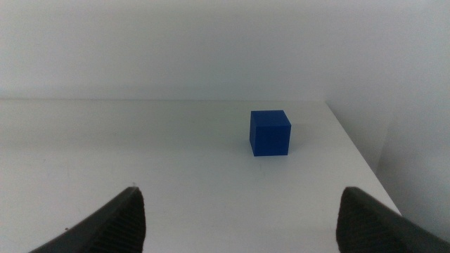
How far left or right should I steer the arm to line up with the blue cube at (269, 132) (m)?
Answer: right: 0.055 m
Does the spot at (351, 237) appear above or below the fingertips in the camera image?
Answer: below
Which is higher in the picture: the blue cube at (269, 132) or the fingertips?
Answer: the blue cube at (269, 132)
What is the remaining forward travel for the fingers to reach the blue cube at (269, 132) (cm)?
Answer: 32.0 cm
